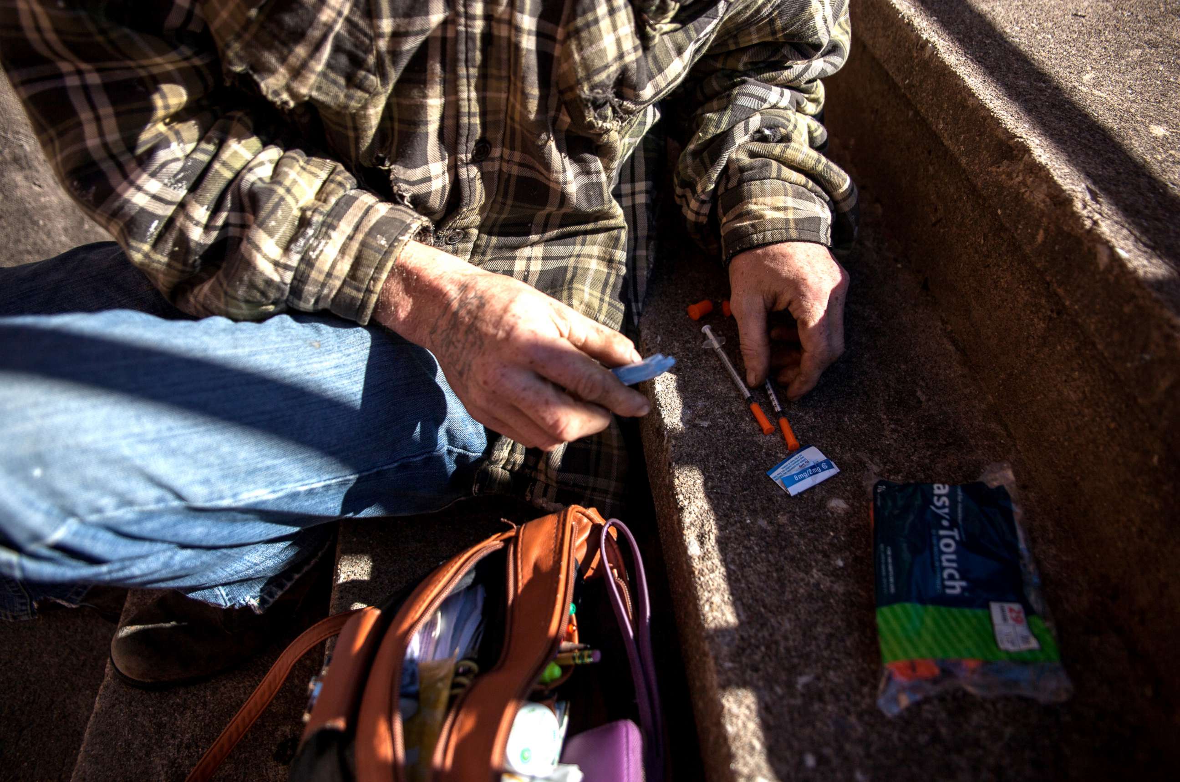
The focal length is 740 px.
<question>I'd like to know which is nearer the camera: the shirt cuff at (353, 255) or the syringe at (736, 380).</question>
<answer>The shirt cuff</answer>
